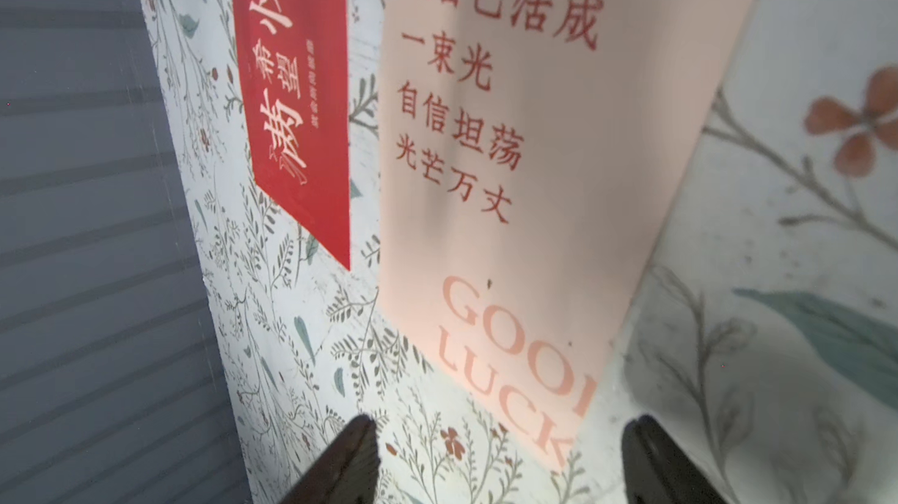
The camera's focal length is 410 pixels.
To set a sponge in the opposite half of the image from the bright red postcard near (290,55), should the robot put it in the left or right half?
Right

Which fits the blank to make this true, farther from or closer to: 'the pale pink postcard near (547,131) is ___ the camera than the bright red postcard near (290,55)'?
Closer to

With only leftward moves allowed in the camera's view, which of the pale pink postcard near (547,131) or the bright red postcard near (290,55) should be moved to close the gap between them?
The pale pink postcard

If an editor dragged the two together until they overlapped, respecting occlusion by depth, which of the bright red postcard near (290,55) or the pale pink postcard near (547,131) would get covered?
The bright red postcard

